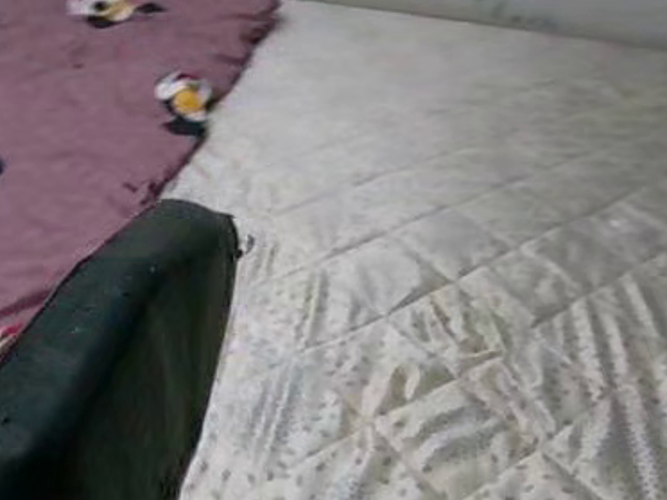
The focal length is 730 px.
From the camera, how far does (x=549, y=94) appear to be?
3.577ft

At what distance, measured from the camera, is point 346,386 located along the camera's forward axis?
609mm

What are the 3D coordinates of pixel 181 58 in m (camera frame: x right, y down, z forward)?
(-0.205, -0.262, 1.008)

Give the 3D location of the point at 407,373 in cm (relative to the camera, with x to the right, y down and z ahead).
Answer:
(6.4, 10.3, 62.2)

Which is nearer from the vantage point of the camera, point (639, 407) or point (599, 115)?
point (639, 407)

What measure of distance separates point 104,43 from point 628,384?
818 mm

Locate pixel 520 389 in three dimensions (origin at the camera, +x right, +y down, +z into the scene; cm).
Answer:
(15.8, 11.7, 61.2)

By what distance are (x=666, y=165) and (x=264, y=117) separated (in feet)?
1.768

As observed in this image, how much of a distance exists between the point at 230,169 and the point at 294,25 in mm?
469

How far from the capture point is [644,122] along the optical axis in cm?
103.4

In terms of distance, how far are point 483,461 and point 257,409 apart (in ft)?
0.580

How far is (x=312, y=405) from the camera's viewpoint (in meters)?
0.592

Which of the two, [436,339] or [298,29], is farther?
[298,29]

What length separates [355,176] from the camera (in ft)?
2.829

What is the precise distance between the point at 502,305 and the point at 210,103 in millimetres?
488

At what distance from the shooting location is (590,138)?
97.8 centimetres

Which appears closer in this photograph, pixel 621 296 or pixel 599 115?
pixel 621 296

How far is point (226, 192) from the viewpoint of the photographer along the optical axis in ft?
2.694

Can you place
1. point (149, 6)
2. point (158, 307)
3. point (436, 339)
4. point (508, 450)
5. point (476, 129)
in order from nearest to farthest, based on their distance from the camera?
1. point (158, 307)
2. point (508, 450)
3. point (436, 339)
4. point (476, 129)
5. point (149, 6)

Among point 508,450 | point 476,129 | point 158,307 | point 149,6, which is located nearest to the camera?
point 158,307

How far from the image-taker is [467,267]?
2.418 feet

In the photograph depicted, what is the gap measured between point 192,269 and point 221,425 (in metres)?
0.508

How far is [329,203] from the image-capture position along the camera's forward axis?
0.815m
